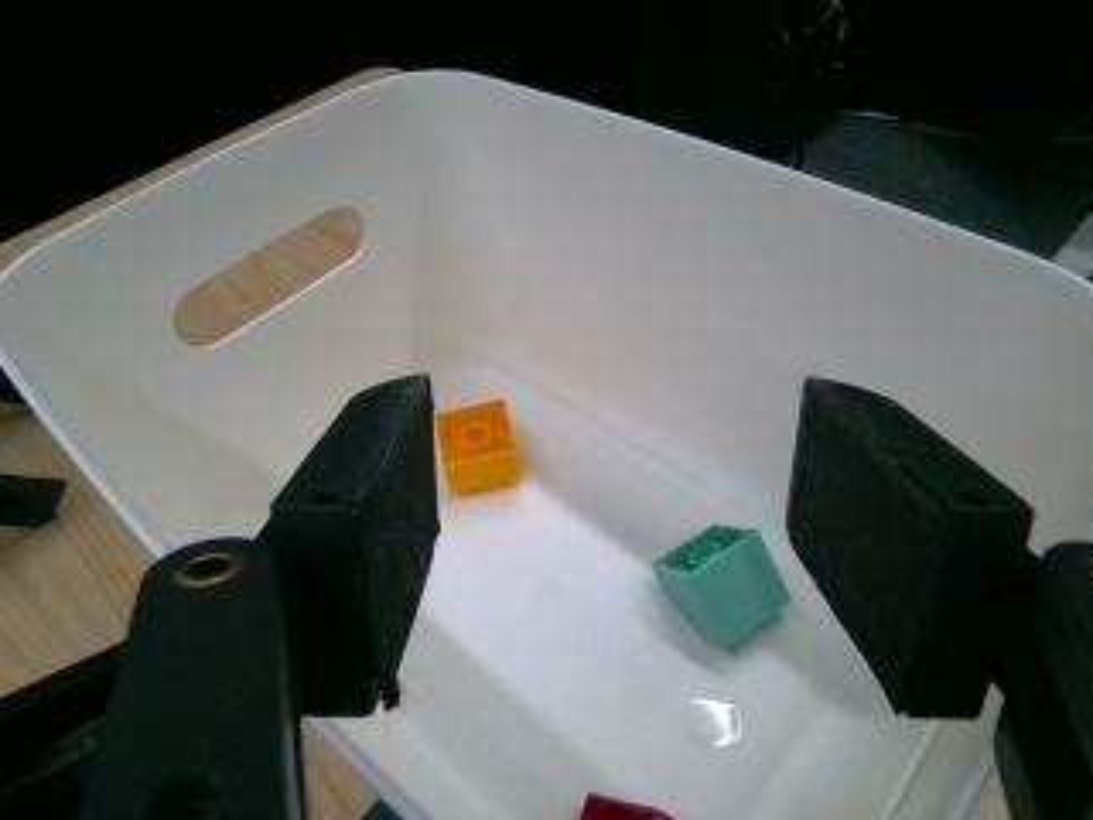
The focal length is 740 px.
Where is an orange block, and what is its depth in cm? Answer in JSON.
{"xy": [476, 445], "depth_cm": 30.9}
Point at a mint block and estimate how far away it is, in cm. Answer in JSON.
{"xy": [722, 582], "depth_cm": 25.5}
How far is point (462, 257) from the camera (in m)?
0.324
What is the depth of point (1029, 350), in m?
0.186
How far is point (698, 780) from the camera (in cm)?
23.9
